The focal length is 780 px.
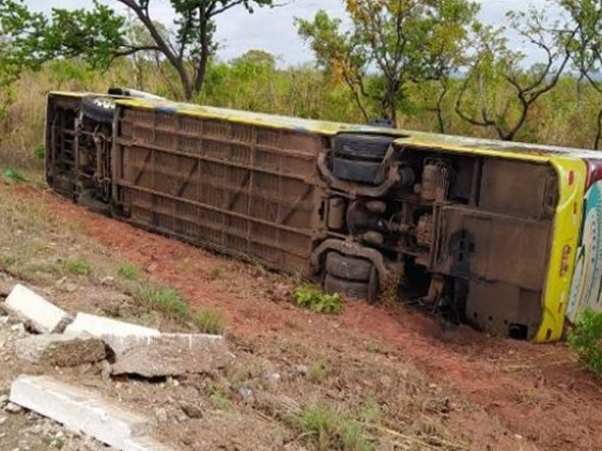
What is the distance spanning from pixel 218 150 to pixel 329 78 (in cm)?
582

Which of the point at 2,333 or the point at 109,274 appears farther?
the point at 109,274

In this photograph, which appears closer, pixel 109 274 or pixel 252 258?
pixel 109 274

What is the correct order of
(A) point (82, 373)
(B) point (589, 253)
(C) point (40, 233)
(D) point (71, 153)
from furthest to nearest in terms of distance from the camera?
1. (D) point (71, 153)
2. (C) point (40, 233)
3. (B) point (589, 253)
4. (A) point (82, 373)

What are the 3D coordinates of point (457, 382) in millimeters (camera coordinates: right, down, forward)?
(1169, 1173, 5817)

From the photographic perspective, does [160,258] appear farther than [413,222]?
Yes

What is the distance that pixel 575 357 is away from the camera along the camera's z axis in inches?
254

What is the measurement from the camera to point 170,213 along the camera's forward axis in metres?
10.9

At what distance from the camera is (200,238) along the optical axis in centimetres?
1046

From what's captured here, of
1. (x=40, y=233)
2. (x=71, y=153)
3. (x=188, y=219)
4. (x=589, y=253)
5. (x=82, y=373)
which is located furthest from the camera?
(x=71, y=153)

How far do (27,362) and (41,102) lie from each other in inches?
637

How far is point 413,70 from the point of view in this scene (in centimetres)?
1372

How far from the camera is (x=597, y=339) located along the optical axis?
5.87m

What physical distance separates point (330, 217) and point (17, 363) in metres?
4.49

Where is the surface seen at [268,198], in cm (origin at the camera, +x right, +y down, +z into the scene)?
(-38, -33, 943)

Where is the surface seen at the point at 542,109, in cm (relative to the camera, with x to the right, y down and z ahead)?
(430, -207, 1370)

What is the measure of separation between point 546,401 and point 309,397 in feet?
6.32

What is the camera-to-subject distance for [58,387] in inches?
165

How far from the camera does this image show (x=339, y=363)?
5.46m

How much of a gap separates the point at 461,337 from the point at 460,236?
0.94 m

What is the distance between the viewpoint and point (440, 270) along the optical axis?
7.42 meters

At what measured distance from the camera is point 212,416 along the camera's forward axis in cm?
399

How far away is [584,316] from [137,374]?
3331mm
